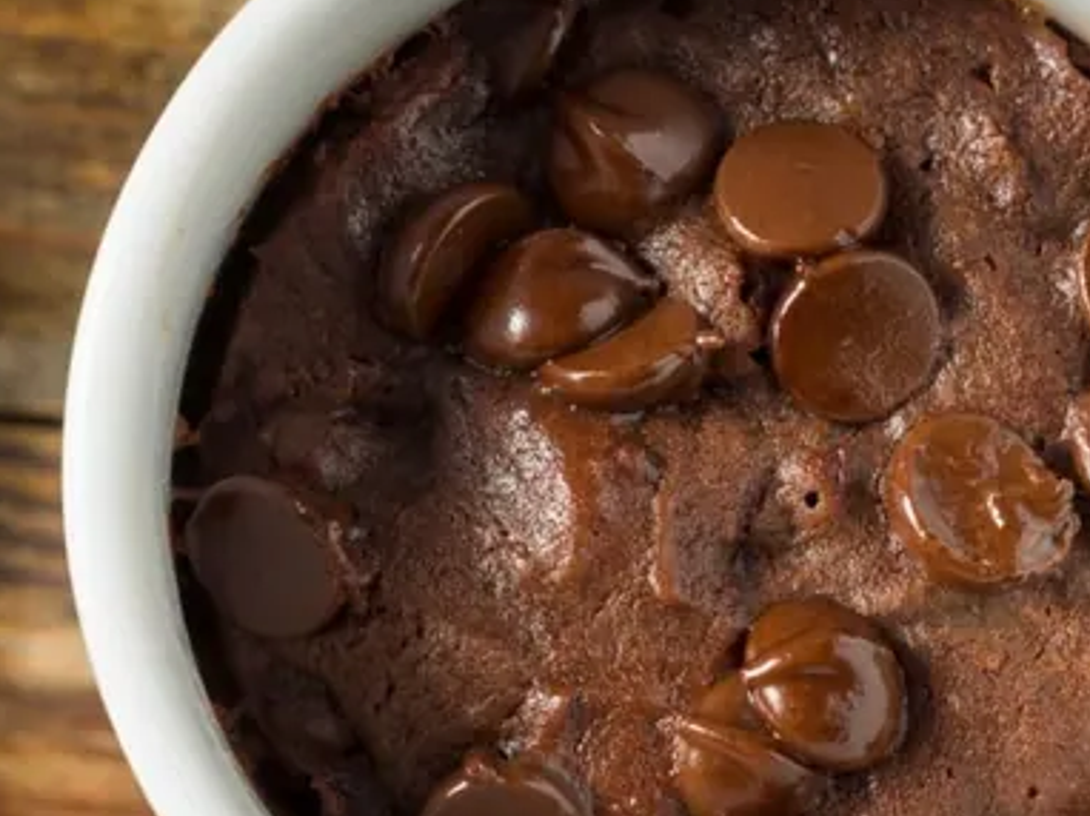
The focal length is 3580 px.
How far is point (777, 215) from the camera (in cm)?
23.4
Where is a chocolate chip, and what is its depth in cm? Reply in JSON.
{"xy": [552, 298], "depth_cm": 23.3}
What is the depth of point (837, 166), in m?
0.23
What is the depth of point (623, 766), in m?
0.24
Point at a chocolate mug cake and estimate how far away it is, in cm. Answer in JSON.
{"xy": [746, 497], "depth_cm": 23.5}
